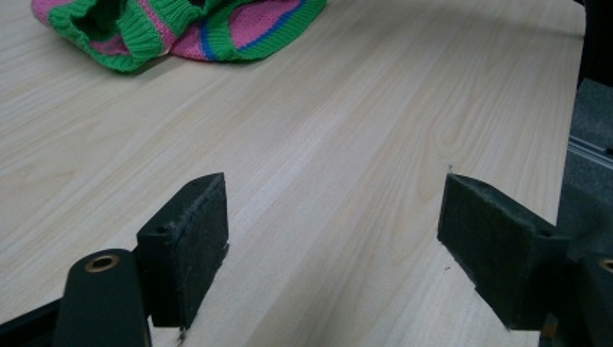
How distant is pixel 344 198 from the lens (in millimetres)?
174

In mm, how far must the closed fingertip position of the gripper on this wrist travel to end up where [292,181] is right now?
68

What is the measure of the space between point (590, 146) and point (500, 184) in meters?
1.27

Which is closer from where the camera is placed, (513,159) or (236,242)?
(236,242)

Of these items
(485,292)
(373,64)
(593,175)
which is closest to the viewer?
(485,292)

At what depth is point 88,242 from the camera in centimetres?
15.0

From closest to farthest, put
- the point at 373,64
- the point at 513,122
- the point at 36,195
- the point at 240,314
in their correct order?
the point at 240,314, the point at 36,195, the point at 513,122, the point at 373,64

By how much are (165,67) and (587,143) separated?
4.628 ft

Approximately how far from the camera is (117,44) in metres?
0.22

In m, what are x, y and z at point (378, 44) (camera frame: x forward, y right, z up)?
(0.266, 0.061, 0.110)

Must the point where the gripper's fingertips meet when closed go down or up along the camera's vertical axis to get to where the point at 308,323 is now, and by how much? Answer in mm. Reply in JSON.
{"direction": "down", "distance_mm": 57}

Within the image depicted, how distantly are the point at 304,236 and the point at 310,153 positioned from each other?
54 millimetres

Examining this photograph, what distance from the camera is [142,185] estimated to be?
0.558 feet

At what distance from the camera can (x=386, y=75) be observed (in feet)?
0.79

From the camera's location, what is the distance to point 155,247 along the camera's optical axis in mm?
66

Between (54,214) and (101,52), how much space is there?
4.71 inches

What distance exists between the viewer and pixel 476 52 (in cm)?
26.9

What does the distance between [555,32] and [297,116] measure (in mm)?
281

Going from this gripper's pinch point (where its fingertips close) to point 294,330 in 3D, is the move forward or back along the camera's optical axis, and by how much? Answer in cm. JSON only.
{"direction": "forward", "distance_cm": 2.1}

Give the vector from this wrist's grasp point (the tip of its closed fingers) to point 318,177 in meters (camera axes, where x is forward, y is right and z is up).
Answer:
(0.068, -0.003, 0.006)

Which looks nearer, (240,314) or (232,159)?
(240,314)

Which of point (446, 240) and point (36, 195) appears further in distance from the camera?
point (36, 195)

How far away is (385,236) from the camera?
0.16 metres

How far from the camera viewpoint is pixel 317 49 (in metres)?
0.25

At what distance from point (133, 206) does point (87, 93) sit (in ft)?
0.33

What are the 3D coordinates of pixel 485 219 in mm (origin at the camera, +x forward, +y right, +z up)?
(79, 45, -11)

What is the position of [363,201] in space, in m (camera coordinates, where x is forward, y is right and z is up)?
(0.174, 0.031, -0.015)
